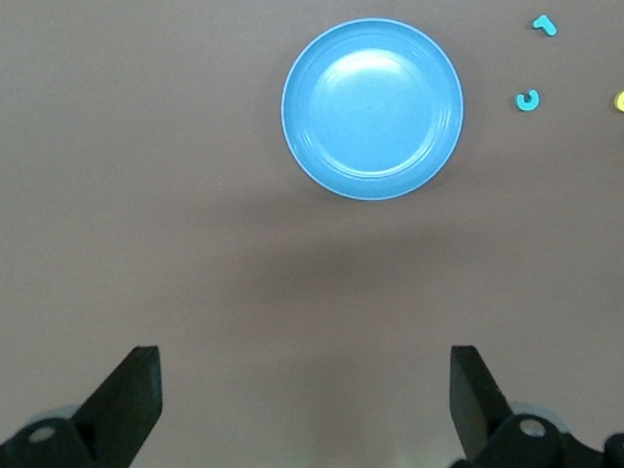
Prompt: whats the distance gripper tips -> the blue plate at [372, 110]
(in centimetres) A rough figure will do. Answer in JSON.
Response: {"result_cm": 41}

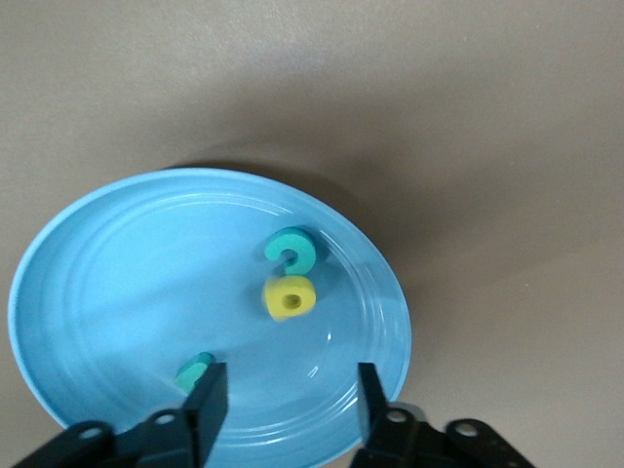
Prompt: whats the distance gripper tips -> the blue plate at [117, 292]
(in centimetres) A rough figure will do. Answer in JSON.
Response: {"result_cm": 10}

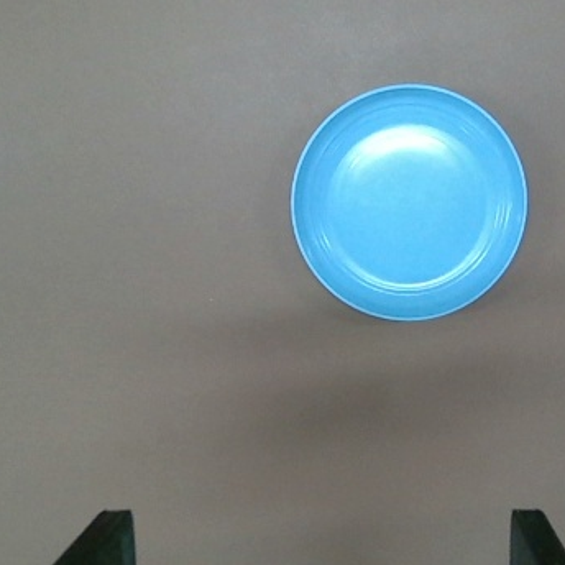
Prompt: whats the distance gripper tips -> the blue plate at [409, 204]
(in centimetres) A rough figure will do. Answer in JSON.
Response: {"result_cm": 41}

